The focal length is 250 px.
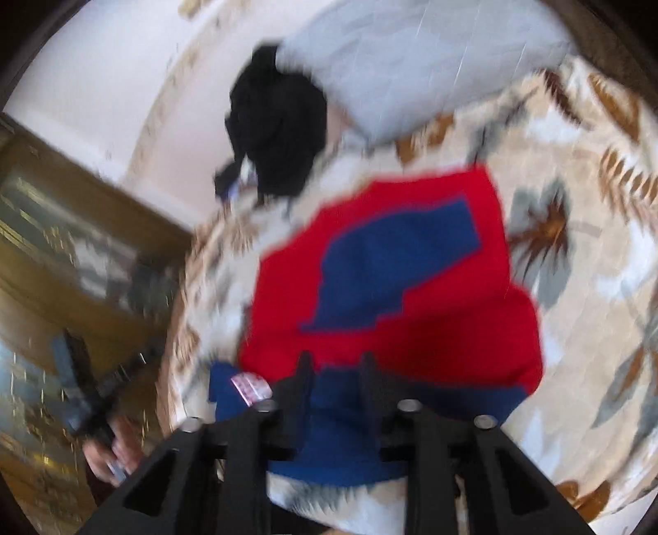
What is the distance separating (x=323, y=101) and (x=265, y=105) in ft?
0.595

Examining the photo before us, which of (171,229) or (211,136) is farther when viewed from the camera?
(171,229)

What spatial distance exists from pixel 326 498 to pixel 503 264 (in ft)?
1.004

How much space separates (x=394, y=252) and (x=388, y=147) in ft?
0.807

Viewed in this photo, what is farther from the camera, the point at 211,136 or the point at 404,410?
the point at 211,136

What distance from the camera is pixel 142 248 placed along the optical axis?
3.364 feet

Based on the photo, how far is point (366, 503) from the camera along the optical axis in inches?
7.33

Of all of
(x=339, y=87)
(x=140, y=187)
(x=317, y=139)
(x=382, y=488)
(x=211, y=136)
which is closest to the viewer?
(x=382, y=488)

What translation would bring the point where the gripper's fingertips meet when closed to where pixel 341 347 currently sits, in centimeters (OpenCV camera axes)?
(0.8, 3.0, 16.0)

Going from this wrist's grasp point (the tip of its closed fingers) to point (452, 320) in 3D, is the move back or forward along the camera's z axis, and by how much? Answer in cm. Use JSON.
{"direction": "forward", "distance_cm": 8.8}

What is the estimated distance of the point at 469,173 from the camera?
0.258 m

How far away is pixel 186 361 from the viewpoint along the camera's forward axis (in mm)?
569

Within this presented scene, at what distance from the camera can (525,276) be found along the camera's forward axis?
19.0 cm

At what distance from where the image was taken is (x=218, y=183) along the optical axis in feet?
3.020

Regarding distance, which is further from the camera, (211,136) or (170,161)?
(170,161)

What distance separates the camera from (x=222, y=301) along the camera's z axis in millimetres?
566

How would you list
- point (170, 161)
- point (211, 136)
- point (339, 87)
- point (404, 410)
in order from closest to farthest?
point (404, 410) → point (339, 87) → point (211, 136) → point (170, 161)

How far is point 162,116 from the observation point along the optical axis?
689 mm

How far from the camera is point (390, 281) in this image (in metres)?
0.264

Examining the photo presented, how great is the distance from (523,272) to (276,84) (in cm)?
73.9

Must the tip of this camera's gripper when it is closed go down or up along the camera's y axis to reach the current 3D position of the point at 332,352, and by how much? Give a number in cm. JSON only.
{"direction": "down", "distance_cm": 3.7}

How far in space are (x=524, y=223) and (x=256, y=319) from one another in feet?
1.309

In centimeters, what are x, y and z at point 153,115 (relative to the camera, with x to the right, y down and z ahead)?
(-77.0, -74.6, 67.2)

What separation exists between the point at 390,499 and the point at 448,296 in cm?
20.7

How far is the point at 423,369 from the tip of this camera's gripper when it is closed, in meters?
0.126

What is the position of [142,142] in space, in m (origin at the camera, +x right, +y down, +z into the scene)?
(-0.905, -0.699, 0.780)

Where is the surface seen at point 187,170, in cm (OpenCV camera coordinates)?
(-70.9, -58.0, 98.3)
